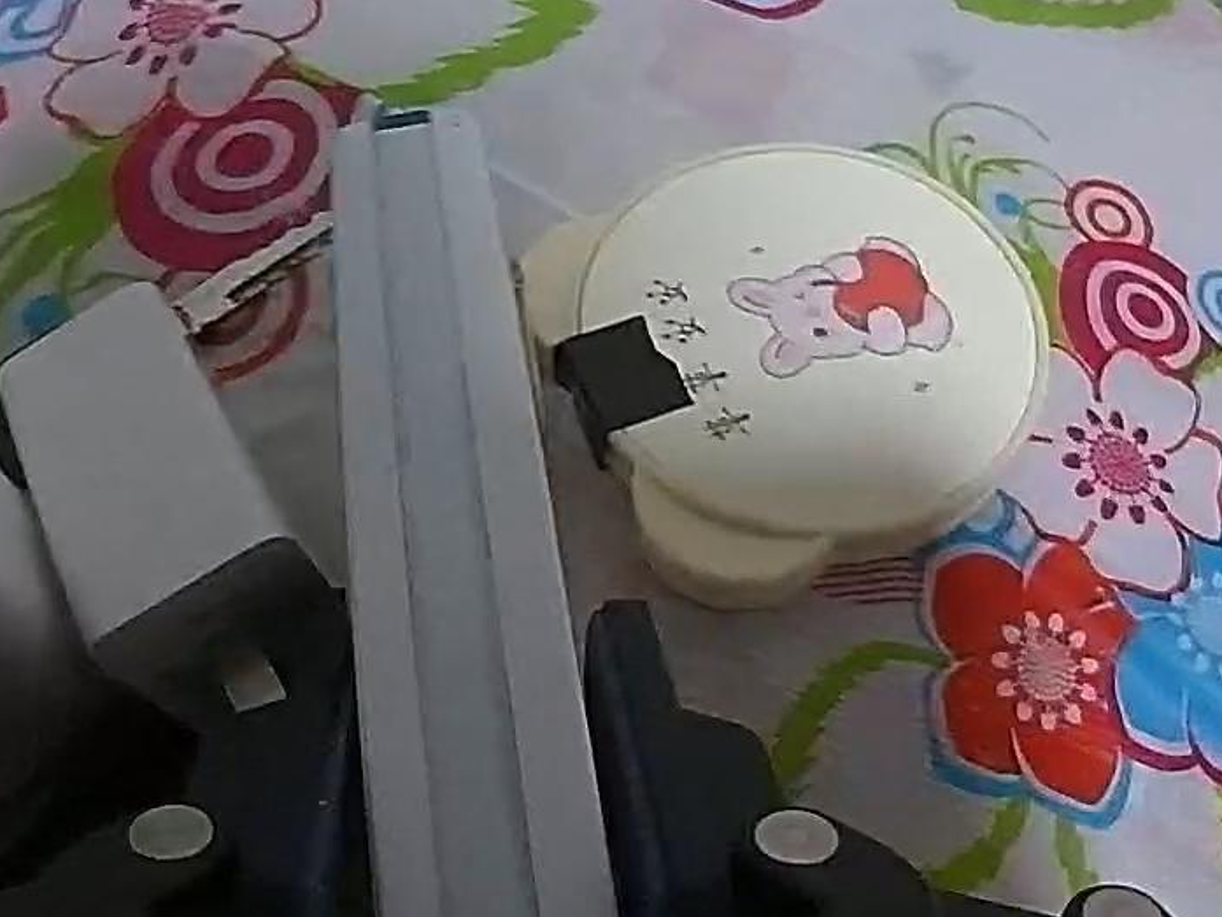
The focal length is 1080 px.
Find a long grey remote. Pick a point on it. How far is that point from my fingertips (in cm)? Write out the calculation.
Where the fingertips would meet: pixel (485, 656), depth ≈ 12.9 cm
Long grey remote: pixel (472, 561), depth ≈ 10.0 cm
Ahead = object depth - fingertip depth = 10.0 - 12.9 = -2.9 cm
Right of the fingertips ≈ -0.1 cm
Down from the fingertips ≈ -1.7 cm
Straight-line distance = √(ahead² + right² + down²) = √((-2.9)² + (-0.1)² + (-1.7)²) = 3.4 cm
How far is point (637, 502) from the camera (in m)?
0.143
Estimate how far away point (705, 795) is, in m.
0.084
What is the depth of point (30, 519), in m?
0.117
